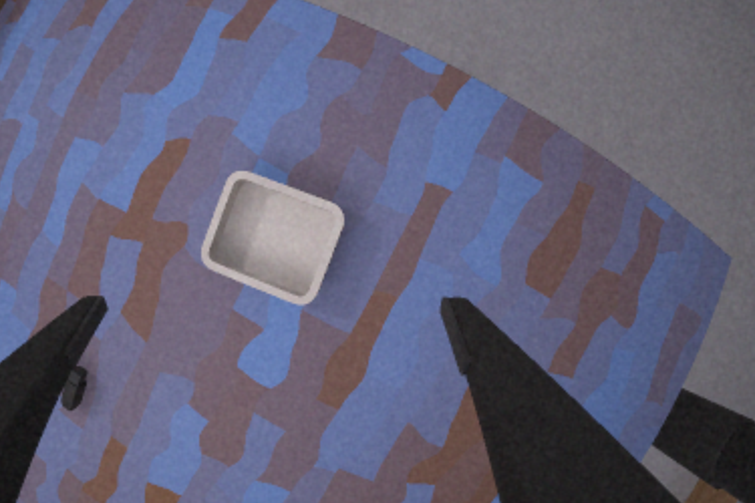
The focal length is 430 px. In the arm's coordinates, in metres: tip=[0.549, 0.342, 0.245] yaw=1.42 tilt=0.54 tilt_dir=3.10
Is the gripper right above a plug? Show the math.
Plug: pixel (75, 389)
Where the gripper would land: (323, 263)
Offset right in the picture ≈ -0.224 m
Offset up in the picture ≈ -0.114 m
Picture right, in the arm's axes = (cos(yaw), sin(yaw)) = (cos(1.42), sin(1.42)) = (0.150, 0.989)
Picture up, in the arm's axes = (-sin(yaw), cos(yaw)) = (-0.989, 0.150)
Move = offset right × picture right + offset up × picture up = -0.224 × (0.150, 0.989) + (-0.114) × (-0.989, 0.150) = (0.079, -0.239) m
Goal = tip + move = (0.549, 0.342) + (0.079, -0.239) = (0.628, 0.103) m
Length of the move = √(0.079² + (-0.239)²) = 0.252 m
Lined up (within 0.02 m)? 0.252 ≥ 0.02, so no
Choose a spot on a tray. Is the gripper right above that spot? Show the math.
Tray: pixel (272, 236)
Where the gripper would land: (323, 263)
Offset right in the picture ≈ -0.039 m
Offset up in the picture ≈ 0.020 m
Picture right, in the arm's axes = (cos(yaw), sin(yaw)) = (cos(1.42), sin(1.42)) = (0.150, 0.989)
Picture up, in the arm's axes = (-sin(yaw), cos(yaw)) = (-0.989, 0.150)
Move = offset right × picture right + offset up × picture up = -0.039 × (0.150, 0.989) + 0.020 × (-0.989, 0.150) = (-0.026, -0.036) m
Goal = tip + move = (0.549, 0.342) + (-0.026, -0.036) = (0.523, 0.306) m
Length of the move = √((-0.026)² + (-0.036)²) = 0.044 m
Lined up (within 0.02 m)? 0.044 ≥ 0.02, so no
